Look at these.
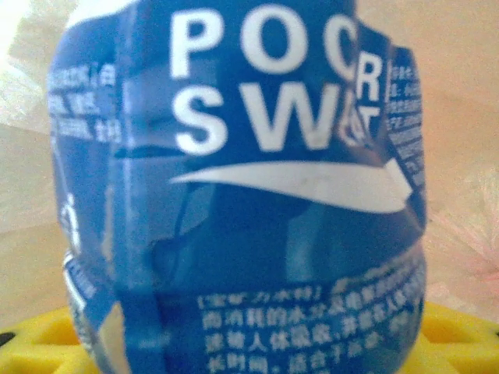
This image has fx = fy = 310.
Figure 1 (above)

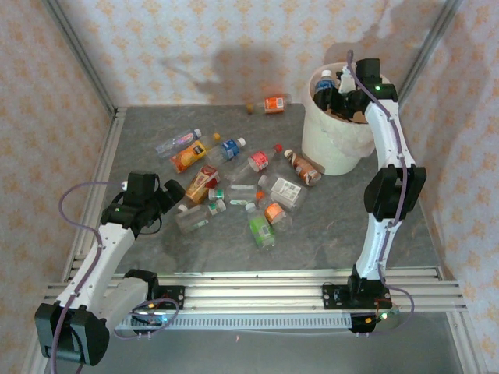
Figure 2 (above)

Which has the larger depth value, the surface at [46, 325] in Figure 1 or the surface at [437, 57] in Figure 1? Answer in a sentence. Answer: Of the surface at [46, 325] in Figure 1 and the surface at [437, 57] in Figure 1, the one farther from the camera is the surface at [437, 57] in Figure 1.
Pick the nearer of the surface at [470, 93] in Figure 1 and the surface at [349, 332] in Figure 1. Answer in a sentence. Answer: Comparing the surface at [470, 93] in Figure 1 with the surface at [349, 332] in Figure 1, the nearer to the camera is the surface at [349, 332] in Figure 1.
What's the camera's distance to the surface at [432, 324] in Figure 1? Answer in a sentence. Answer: The surface at [432, 324] in Figure 1 has a depth from the camera of 7.1 cm.
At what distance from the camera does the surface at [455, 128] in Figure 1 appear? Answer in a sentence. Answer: The camera sees the surface at [455, 128] in Figure 1 at a depth of 27.0 cm.
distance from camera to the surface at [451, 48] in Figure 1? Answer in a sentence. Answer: Along the camera's viewing axis, the surface at [451, 48] in Figure 1 is 27.1 cm out.
